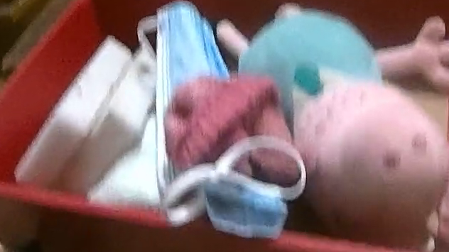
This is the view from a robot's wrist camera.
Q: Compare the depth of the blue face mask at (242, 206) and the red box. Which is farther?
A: The red box.
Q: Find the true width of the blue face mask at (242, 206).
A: 45 millimeters.
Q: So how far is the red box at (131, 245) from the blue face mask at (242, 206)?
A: 73 millimeters.
